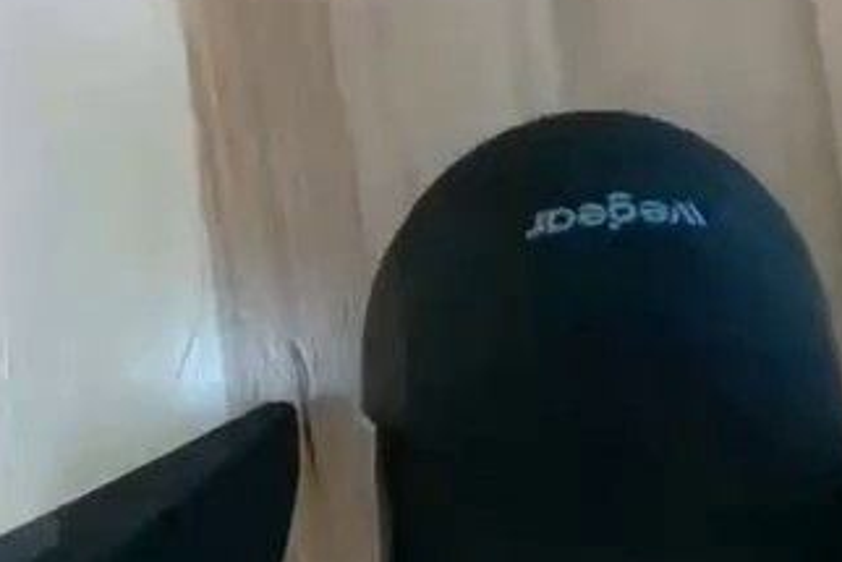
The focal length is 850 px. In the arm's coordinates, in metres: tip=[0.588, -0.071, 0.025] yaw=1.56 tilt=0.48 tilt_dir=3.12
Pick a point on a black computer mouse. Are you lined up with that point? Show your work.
Black computer mouse: pixel (613, 382)
Where the gripper would land: (618, 449)
Gap right in the picture ~ -0.002 m
Gap up in the picture ~ 0.008 m
Picture right, in the arm's axes = (cos(yaw), sin(yaw)) = (cos(1.56), sin(1.56)) = (0.011, 1.000)
Picture up, in the arm's axes = (-sin(yaw), cos(yaw)) = (-1.000, 0.011)
Move = gap right * picture right + gap up * picture up = -0.002 * (0.011, 1.000) + 0.008 * (-1.000, 0.011) = (-0.008, -0.002) m
Target = tip + move = (0.588, -0.071) + (-0.008, -0.002) = (0.580, -0.073) m
Distance to move = sqrt((-0.008)**2 + (-0.002)**2) = 0.008 m
Lined up (within 0.02 m)? 0.008 < 0.02, so yes
